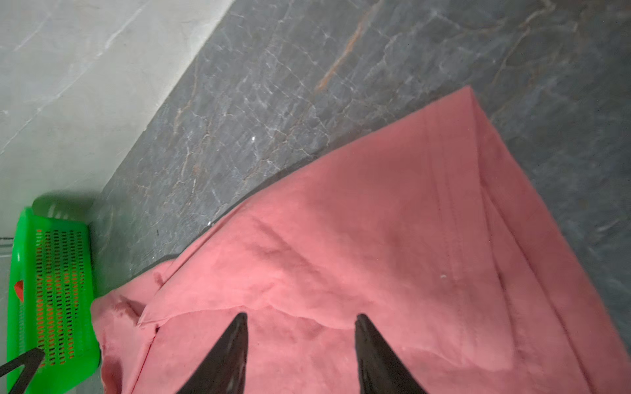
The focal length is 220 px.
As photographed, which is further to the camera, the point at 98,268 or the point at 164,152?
the point at 98,268

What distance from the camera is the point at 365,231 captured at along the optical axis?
0.508 ft

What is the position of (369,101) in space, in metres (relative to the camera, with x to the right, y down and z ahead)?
(0.050, -0.067, 0.163)

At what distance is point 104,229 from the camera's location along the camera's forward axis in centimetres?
45.7

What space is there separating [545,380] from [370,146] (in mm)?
143

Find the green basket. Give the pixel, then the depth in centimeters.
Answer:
(51,289), 41.5 centimeters

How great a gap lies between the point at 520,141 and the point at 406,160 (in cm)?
5.5

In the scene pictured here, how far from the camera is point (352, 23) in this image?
0.173 m

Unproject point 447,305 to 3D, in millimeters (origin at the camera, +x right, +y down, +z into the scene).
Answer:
(86, 60, 130)

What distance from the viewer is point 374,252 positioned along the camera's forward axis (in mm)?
151

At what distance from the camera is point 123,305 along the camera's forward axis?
355mm

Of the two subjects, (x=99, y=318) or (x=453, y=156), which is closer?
(x=453, y=156)

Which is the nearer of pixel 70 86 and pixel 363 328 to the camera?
pixel 363 328

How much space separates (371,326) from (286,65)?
0.210 metres

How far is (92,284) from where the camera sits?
18.48 inches

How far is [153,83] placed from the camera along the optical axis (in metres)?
0.346

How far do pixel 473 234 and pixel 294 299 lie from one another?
0.127 m

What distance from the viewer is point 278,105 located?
212mm
